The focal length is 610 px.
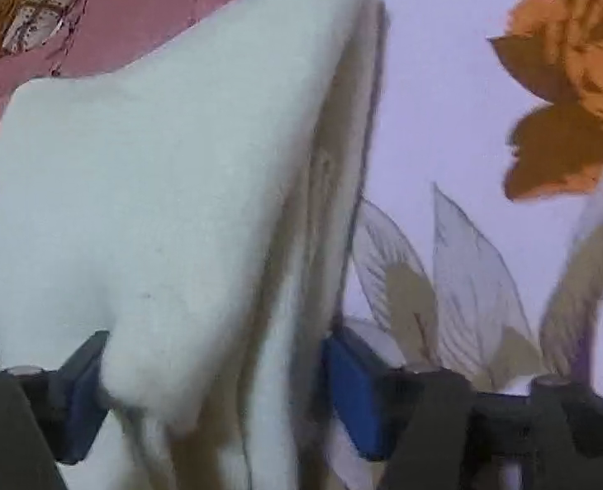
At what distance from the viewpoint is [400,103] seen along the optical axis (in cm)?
18.7

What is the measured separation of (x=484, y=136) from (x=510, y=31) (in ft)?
0.129

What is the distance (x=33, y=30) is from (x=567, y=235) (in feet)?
6.291

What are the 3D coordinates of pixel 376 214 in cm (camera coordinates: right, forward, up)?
(2.1, 17.0, 0.8)

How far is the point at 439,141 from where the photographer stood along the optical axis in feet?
0.564

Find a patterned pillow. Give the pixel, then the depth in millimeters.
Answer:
(34, 11), 1721 millimeters

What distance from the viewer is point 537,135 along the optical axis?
15.2cm

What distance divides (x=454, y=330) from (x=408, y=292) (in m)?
0.019

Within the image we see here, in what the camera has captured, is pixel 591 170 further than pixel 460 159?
No

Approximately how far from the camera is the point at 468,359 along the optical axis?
135 mm

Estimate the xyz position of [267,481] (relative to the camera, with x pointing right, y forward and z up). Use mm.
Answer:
(-6, 128, -51)

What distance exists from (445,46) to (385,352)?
9.9cm

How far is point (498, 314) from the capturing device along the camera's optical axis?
13.5cm

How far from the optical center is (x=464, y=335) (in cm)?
13.8

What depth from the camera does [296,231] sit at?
5.70 inches

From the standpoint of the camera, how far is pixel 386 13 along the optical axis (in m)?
0.211

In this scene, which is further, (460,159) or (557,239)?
(460,159)
